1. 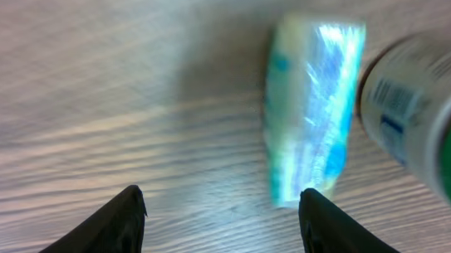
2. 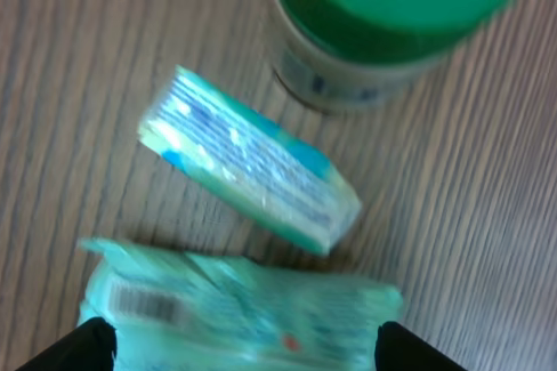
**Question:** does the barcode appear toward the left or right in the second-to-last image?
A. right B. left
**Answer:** A

